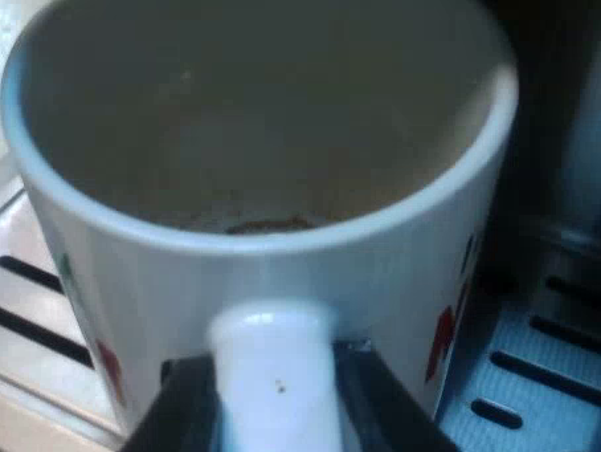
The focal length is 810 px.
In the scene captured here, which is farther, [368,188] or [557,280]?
[557,280]

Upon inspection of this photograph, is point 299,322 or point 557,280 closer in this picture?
point 299,322

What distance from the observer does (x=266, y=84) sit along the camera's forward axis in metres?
0.174

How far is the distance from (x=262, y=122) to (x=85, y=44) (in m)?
0.047

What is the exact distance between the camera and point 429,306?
0.439 feet

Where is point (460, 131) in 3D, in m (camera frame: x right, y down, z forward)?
(0.029, -0.017, 0.147)

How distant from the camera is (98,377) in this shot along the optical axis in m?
0.201

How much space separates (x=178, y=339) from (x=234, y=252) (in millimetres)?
24

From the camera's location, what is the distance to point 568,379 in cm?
20.6

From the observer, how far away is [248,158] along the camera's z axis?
0.186 metres

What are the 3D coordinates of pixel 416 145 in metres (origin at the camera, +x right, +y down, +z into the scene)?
(0.023, -0.016, 0.164)

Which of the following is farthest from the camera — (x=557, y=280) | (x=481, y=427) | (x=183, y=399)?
(x=557, y=280)

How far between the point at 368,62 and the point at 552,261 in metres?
0.099

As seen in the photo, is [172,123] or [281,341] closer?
[281,341]

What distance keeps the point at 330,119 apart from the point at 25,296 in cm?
10.1

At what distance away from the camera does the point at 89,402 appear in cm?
19.6

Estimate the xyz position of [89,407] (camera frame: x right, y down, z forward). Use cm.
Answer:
(-5.1, 4.4, 19.5)

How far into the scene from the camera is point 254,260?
10.7 cm

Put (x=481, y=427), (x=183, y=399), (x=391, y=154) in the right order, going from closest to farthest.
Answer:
(x=183, y=399) → (x=391, y=154) → (x=481, y=427)

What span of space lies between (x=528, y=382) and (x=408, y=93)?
0.283 ft

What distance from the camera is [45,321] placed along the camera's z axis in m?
0.213

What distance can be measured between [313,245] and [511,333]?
12.5cm

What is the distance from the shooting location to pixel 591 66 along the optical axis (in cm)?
19.8
